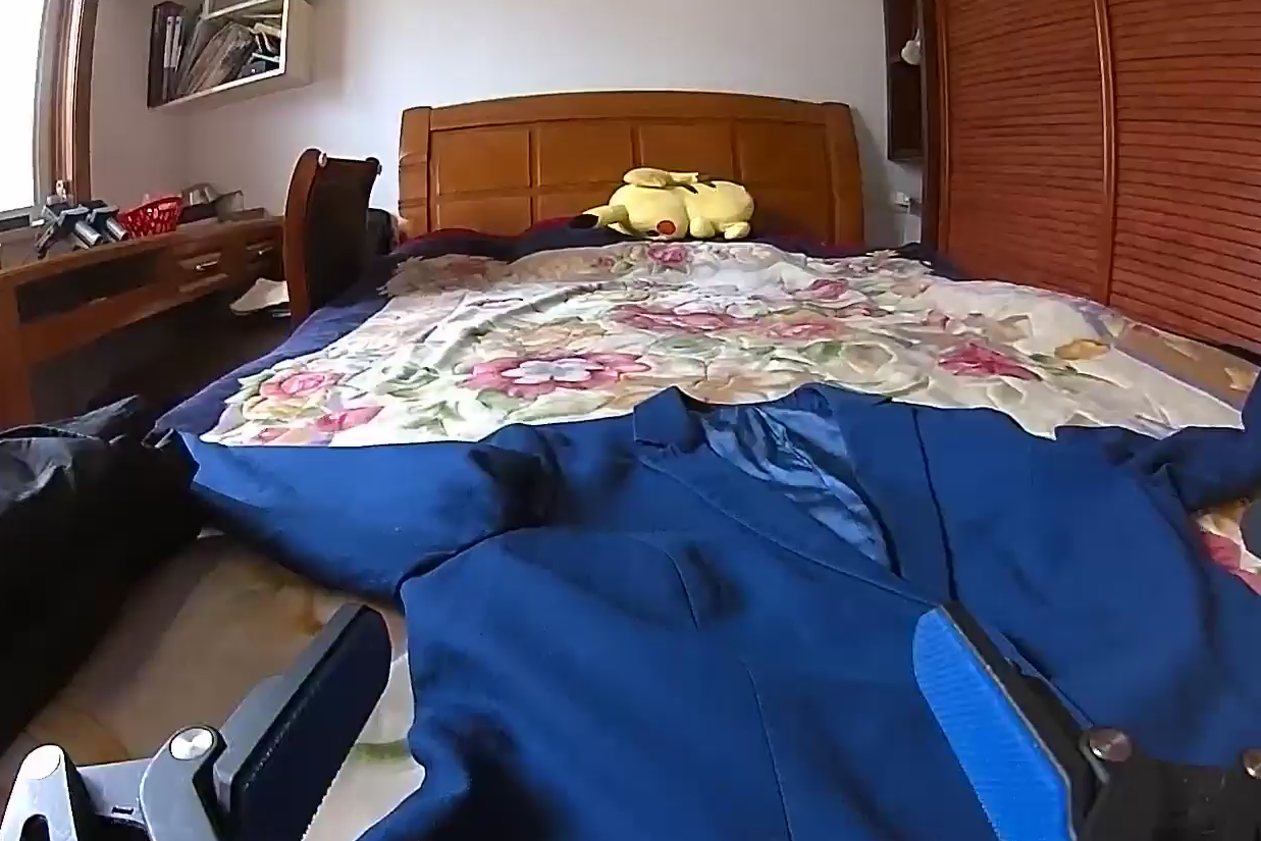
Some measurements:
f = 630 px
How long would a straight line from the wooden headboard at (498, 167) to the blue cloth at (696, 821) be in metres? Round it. 1.8 m
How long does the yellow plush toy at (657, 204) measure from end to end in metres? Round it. 0.4 m
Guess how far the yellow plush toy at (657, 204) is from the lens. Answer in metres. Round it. 1.6 m
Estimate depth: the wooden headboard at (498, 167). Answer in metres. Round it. 1.7 m
